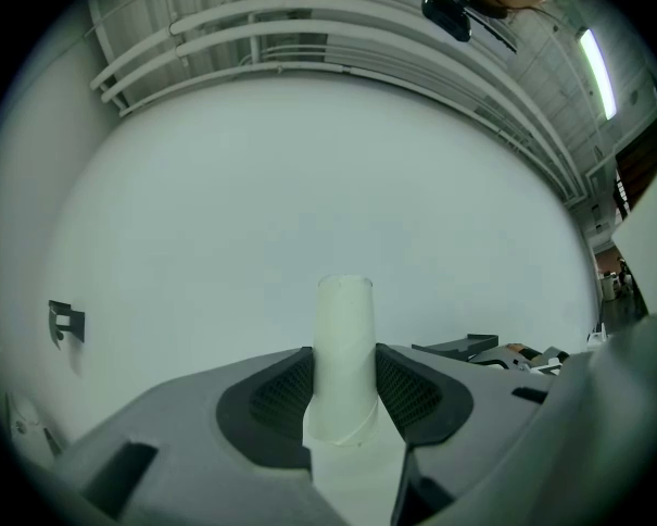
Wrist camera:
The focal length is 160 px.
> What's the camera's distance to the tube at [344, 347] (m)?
0.103
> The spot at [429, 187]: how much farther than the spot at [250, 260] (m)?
0.135
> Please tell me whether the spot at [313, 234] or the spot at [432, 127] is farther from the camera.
spot at [432, 127]
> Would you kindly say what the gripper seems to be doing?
The gripper seems to be grasping or holding a cylindrical object between its fingers.
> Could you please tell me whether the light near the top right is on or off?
The light near the top right is on.
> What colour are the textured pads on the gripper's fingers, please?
The textured pads are black.
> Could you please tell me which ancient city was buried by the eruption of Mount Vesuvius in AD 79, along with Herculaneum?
Pompeii
